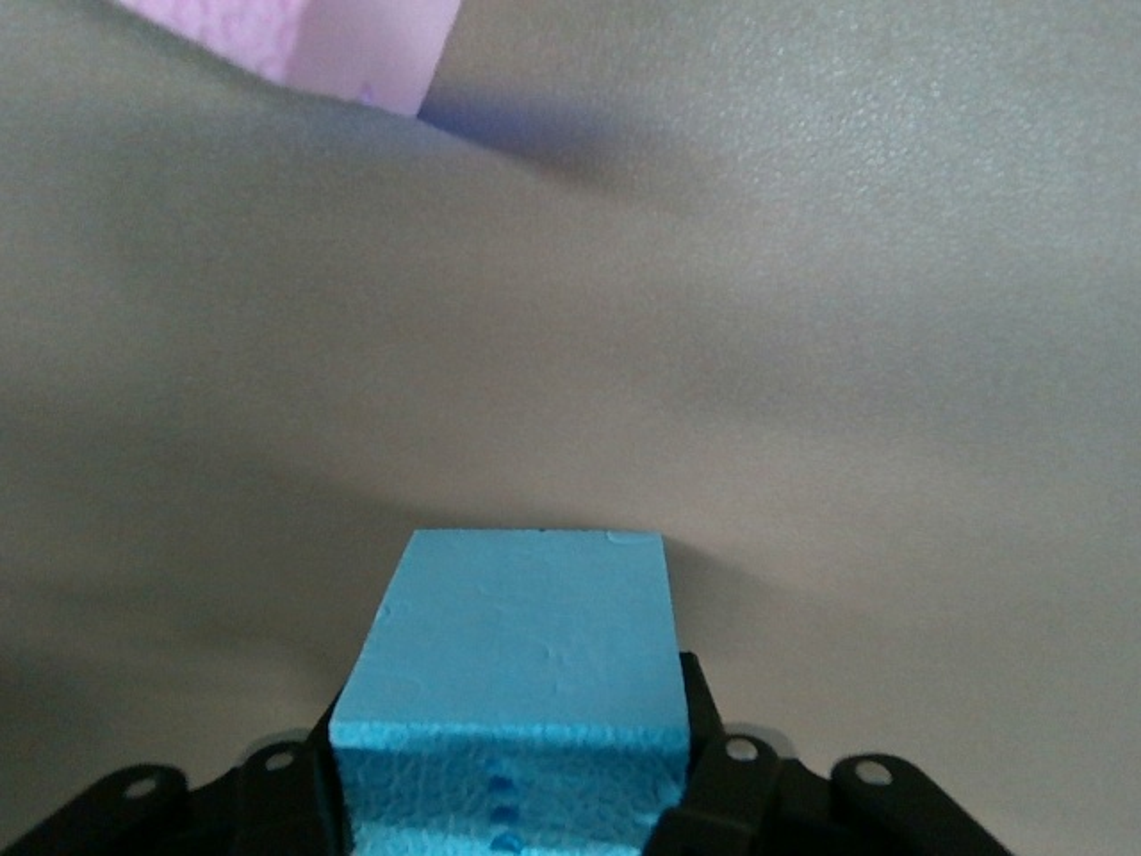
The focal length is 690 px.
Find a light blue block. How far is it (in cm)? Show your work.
Pixel: (512, 721)
Edge pixels: (343, 692), (683, 692)
Apparent size = 683 - 343 = 340 px
Actual size ≈ 5.8 cm
Distance from the camera = focal length × actual size / apparent size = 690 × 5.8 / 340 = 11.8 cm
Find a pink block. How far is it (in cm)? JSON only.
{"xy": [369, 52], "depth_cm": 9.3}
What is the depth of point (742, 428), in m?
0.152
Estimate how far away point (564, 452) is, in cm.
15.6
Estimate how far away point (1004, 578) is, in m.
0.165
